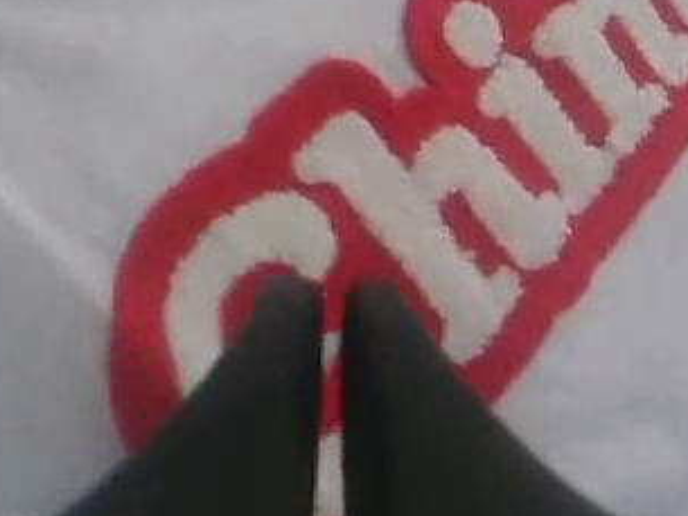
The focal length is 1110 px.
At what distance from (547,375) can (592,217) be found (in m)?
0.043

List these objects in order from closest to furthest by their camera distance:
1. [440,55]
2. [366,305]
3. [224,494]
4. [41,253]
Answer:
[224,494], [366,305], [41,253], [440,55]

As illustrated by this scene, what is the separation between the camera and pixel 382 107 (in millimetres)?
253

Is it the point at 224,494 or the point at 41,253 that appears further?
the point at 41,253

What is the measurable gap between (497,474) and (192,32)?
0.170 meters

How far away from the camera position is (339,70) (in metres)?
0.249

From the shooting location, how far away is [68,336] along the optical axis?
0.697 ft

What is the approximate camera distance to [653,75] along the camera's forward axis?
0.976ft

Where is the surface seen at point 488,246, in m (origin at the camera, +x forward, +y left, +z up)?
(0.262, -0.034, 0.003)

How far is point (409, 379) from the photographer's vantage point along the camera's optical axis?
9.4 cm

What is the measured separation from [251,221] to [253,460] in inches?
6.11

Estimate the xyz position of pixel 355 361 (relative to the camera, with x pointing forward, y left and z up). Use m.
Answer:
(0.103, -0.001, -0.009)

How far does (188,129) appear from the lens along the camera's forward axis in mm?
229

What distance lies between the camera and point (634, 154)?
291mm

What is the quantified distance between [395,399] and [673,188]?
225 mm

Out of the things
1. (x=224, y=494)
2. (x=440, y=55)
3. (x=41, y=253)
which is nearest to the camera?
(x=224, y=494)

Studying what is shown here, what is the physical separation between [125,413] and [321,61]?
8.7 centimetres

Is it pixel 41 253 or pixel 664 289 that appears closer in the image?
pixel 41 253

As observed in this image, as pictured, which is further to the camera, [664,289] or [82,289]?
[664,289]

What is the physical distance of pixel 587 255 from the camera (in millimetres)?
278

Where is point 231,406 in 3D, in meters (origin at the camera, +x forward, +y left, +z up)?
(0.088, 0.009, -0.011)

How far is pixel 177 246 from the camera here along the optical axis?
22.5cm

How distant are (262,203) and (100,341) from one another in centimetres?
4.4
